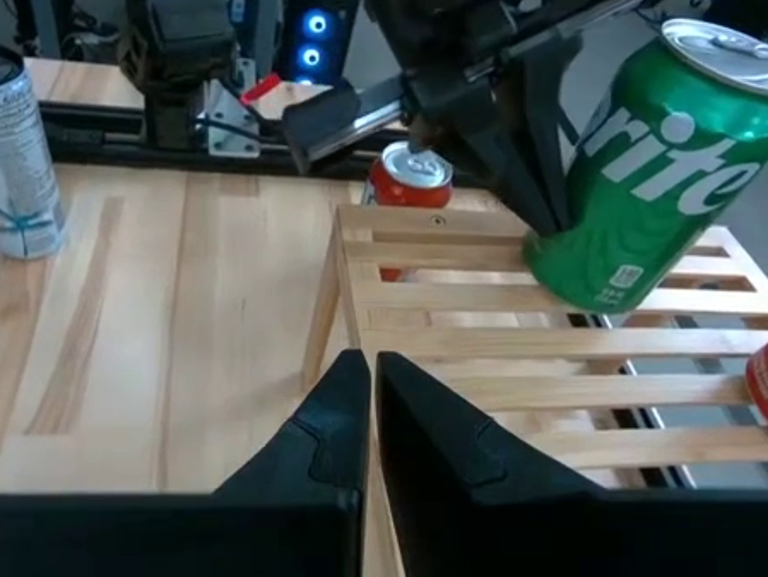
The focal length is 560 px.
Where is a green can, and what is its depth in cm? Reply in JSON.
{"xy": [693, 124], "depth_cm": 20.4}
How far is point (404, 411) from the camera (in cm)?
8.0
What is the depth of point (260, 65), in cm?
157.7
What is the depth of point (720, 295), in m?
0.306
